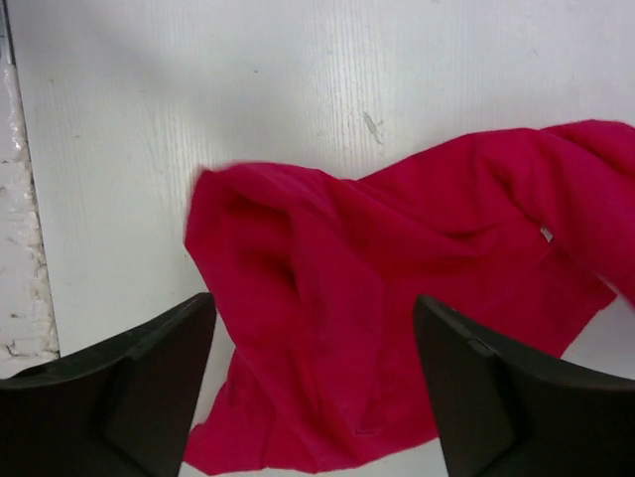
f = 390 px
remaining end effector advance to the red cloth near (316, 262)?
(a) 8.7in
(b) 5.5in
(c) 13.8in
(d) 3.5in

(d)

